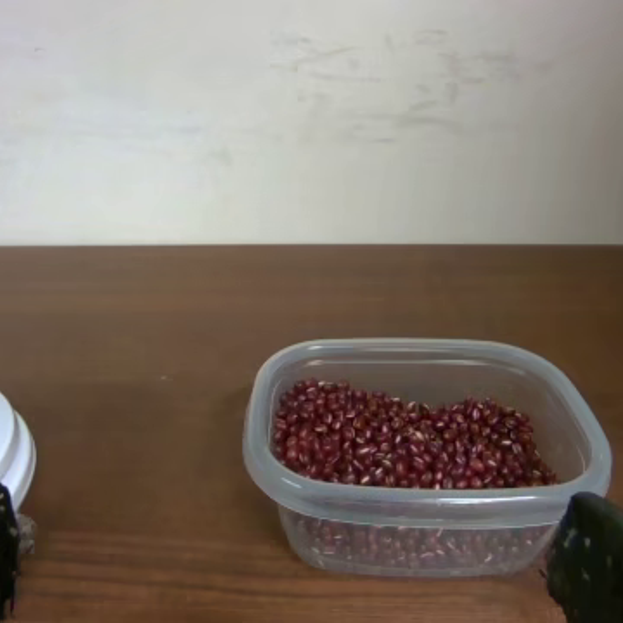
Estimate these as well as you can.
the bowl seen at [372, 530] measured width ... 155 mm
